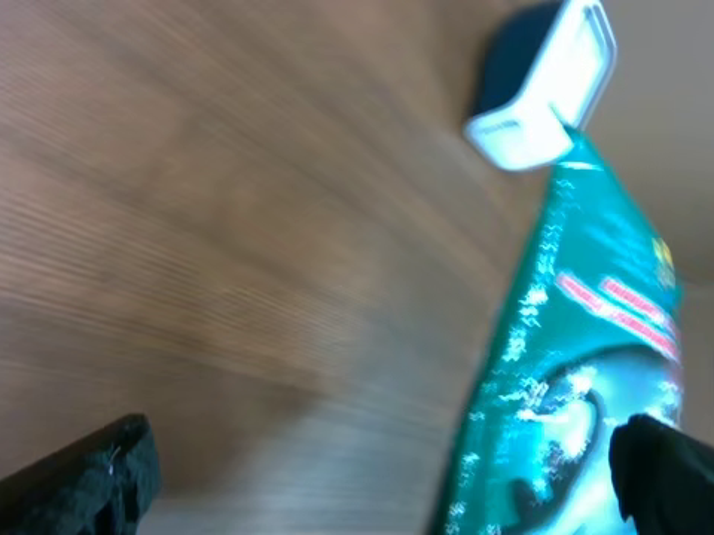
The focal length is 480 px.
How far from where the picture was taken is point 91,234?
198 millimetres

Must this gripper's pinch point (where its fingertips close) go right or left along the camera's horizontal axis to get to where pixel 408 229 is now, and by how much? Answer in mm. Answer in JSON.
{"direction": "right", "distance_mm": 32}

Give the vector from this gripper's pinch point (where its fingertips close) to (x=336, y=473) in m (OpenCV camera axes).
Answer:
(-0.018, 0.094, 0.206)

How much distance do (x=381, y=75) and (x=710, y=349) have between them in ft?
2.769

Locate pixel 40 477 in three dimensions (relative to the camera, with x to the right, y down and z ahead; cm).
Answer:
(-4.4, 3.0, 7.0)

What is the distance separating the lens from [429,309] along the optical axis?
370 mm

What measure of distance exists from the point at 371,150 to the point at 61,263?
0.190 metres

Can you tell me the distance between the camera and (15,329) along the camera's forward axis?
18.1 centimetres

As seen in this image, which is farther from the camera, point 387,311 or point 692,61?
point 692,61

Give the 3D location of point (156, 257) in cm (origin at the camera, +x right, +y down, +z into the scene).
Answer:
(-8.7, -0.4, 21.7)

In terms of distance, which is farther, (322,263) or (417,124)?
(417,124)

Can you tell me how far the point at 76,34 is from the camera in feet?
0.632

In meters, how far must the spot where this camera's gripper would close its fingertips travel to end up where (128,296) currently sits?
0.154

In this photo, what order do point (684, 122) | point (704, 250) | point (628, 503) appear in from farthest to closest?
1. point (704, 250)
2. point (684, 122)
3. point (628, 503)

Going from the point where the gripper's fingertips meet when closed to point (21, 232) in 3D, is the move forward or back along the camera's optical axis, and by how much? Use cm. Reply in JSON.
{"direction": "forward", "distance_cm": 8.7}

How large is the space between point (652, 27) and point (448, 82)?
21.2 centimetres

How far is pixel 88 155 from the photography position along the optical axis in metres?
0.197

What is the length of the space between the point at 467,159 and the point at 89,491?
376 mm

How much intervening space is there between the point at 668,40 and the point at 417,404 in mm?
403

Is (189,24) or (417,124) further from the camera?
(417,124)

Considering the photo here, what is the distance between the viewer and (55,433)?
0.191 m

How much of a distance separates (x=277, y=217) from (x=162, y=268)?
68 millimetres

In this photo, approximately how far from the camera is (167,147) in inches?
8.63

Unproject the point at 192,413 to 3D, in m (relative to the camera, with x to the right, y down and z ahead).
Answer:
(-0.076, 0.069, 0.231)

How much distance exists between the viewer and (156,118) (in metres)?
0.216

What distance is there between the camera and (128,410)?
0.210 meters

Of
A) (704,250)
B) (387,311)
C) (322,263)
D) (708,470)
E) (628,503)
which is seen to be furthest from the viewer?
(704,250)
